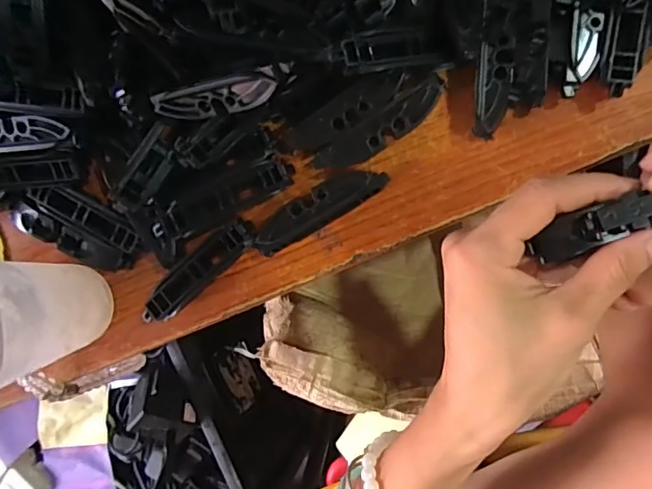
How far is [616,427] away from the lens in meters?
0.243

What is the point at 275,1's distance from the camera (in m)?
0.232

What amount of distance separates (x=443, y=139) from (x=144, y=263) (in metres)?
0.192

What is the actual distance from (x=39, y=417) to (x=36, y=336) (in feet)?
1.851

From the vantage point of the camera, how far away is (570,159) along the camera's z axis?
0.255 meters

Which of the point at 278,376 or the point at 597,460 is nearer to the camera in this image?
the point at 597,460

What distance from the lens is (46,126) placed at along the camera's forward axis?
0.931ft

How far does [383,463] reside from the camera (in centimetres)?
25.4

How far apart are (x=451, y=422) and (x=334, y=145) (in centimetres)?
14.9

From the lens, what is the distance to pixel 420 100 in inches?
10.11

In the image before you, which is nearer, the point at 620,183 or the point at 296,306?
the point at 620,183

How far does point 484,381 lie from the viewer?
0.633 ft

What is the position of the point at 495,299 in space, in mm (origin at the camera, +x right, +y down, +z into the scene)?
(67, 21, 186)

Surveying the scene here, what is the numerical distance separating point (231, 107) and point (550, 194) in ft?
0.519

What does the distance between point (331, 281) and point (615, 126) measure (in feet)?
1.140

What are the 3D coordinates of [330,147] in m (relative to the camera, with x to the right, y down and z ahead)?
(0.004, -0.052, 0.265)

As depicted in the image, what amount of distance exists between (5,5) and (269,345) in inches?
12.58

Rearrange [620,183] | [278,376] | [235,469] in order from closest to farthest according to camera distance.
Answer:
[620,183] → [278,376] → [235,469]

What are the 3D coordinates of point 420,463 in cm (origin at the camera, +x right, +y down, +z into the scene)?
(4.5, 10.2, 22.7)

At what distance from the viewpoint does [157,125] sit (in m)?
0.281

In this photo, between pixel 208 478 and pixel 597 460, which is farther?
pixel 208 478

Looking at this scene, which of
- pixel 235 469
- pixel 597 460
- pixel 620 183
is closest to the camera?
pixel 620 183

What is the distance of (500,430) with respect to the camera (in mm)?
199
